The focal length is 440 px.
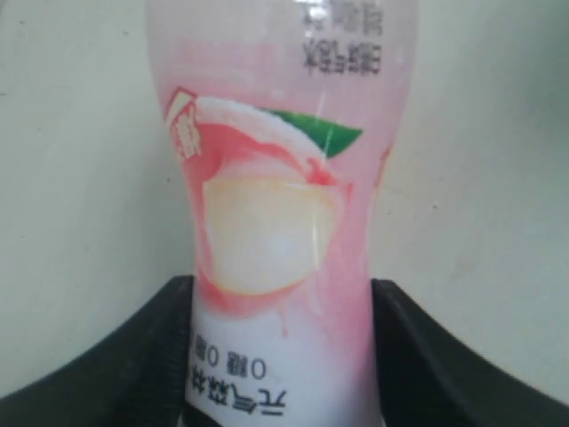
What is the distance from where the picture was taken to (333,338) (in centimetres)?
9.6

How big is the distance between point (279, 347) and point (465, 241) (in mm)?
90

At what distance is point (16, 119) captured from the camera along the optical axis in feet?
0.69

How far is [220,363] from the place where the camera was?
9.6 cm

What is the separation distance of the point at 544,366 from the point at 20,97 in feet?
0.80

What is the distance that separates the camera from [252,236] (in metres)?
0.09

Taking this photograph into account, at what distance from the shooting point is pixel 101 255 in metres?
0.20

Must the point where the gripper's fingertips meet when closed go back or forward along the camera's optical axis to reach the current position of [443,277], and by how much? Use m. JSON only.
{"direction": "forward", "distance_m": 0.038}

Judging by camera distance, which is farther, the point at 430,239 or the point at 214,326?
the point at 430,239

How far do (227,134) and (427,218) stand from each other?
0.09m

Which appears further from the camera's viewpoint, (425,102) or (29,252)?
(29,252)

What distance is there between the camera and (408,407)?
0.09 metres

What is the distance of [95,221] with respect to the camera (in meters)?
0.20

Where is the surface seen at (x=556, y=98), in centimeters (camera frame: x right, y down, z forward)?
(8.6, -3.0, 13.8)

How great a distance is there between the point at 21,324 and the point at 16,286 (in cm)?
2.1

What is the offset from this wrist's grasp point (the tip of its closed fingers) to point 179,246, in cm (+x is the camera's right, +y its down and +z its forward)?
(-4.7, -0.9, 7.2)

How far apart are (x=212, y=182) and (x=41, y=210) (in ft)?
0.52

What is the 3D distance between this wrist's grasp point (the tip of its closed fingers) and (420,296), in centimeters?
6.5

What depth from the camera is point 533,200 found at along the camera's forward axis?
5.71 inches

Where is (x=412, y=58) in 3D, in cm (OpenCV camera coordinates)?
(4.3, -4.5, 14.6)

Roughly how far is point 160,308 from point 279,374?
0.096ft

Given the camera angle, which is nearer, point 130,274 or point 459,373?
point 459,373

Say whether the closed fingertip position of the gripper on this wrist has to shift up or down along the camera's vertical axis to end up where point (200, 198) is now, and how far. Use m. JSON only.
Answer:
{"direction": "up", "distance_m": 0.031}

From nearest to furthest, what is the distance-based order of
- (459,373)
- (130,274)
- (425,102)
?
(459,373) < (425,102) < (130,274)

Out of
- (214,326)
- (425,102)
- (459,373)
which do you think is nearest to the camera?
(459,373)

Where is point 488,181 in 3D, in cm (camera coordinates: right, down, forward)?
(6.9, -0.4, 14.8)

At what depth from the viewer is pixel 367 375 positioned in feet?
0.34
